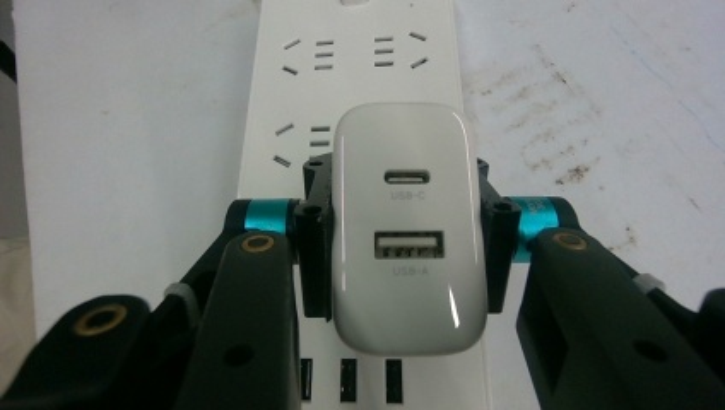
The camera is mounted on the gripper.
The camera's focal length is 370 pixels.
A ruler laid along the white USB charger would read about 0.062m.
The direct distance between the strip at pixel [342, 77] and the white USB charger at pixel [406, 228] works out to 0.089m.
The real-world width of the white USB charger is close to 0.034m.
Of the white USB charger and the strip, the shallower in depth is the white USB charger.
